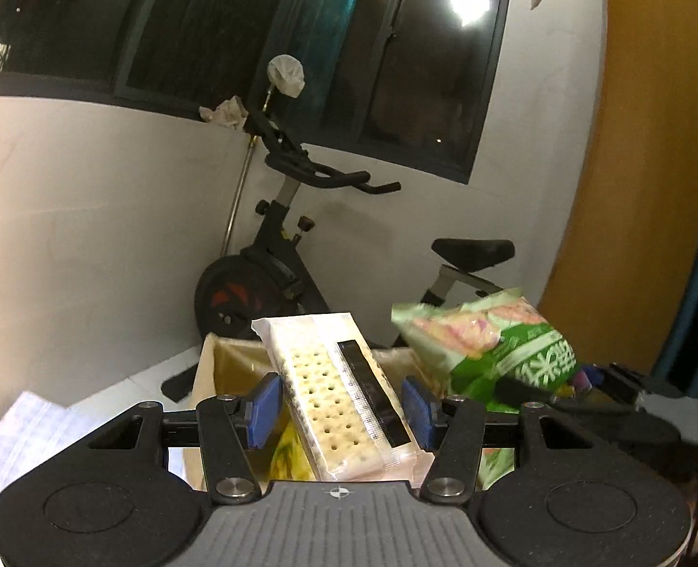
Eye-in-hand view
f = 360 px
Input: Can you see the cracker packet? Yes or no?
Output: Yes.
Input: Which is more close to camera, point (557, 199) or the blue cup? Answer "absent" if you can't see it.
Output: absent
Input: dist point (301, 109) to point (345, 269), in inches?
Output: 30.5in.
